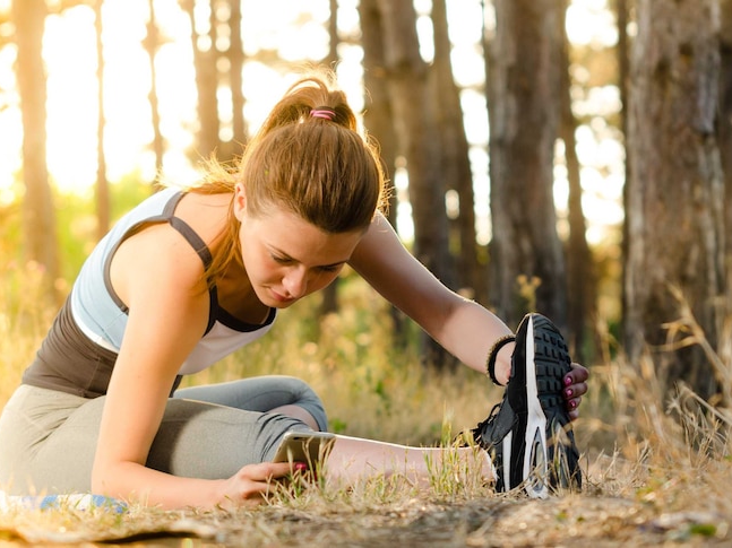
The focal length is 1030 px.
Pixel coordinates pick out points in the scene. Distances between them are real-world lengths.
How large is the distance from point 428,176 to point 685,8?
12.7ft

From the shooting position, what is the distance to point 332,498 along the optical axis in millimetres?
2889

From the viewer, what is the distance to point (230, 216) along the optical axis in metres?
3.22

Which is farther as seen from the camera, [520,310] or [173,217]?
[520,310]

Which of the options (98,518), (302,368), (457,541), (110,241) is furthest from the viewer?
(302,368)

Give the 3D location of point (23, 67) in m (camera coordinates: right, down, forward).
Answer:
(-4.09, -2.47, 12.14)

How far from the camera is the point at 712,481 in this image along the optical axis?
2565 mm

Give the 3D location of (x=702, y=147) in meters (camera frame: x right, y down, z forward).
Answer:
(1.94, -0.73, 5.98)

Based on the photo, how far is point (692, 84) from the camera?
6.00 m

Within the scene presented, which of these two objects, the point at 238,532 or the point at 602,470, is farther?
the point at 602,470

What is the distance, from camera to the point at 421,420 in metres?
6.18

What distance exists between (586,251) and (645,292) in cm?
858

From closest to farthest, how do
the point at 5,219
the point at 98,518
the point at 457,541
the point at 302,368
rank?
the point at 457,541
the point at 98,518
the point at 302,368
the point at 5,219

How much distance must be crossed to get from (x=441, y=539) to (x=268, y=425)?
3.43ft

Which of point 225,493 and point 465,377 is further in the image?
point 465,377

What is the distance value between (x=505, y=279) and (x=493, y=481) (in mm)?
5508

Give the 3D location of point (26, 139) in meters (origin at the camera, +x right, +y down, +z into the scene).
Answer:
(-4.00, -1.59, 12.00)

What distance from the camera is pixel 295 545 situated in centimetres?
240

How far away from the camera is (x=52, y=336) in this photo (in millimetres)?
3794

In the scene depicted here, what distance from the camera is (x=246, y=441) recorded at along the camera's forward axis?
330 cm

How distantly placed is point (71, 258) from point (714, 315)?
60.5 feet

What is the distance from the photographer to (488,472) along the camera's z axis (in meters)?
3.16

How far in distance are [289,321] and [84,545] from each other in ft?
22.8
